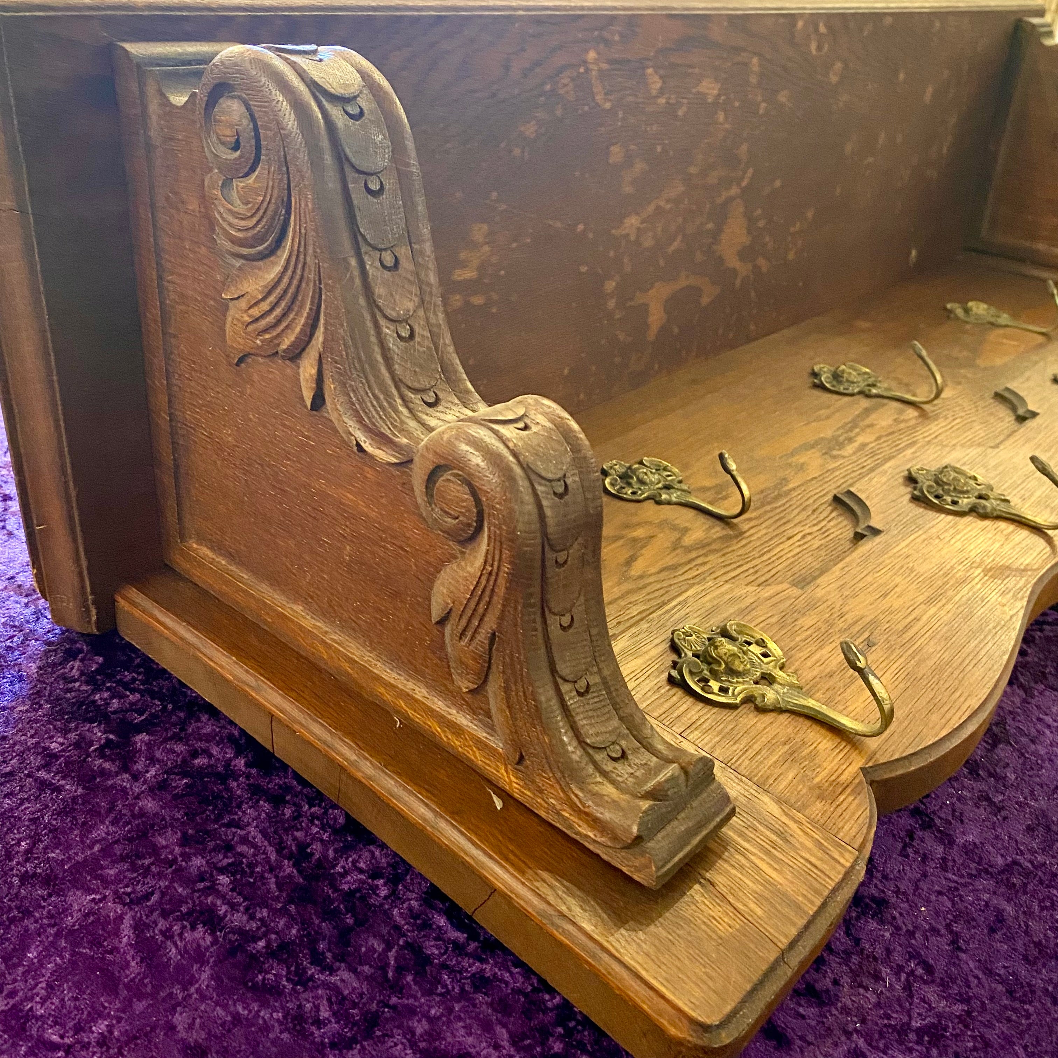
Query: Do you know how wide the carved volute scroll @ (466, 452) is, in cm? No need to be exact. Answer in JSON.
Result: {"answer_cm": 6}
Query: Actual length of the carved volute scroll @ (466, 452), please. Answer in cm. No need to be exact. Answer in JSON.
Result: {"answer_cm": 33}
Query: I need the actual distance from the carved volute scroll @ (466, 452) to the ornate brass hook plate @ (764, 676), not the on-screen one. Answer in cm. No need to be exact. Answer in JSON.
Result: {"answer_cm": 20}
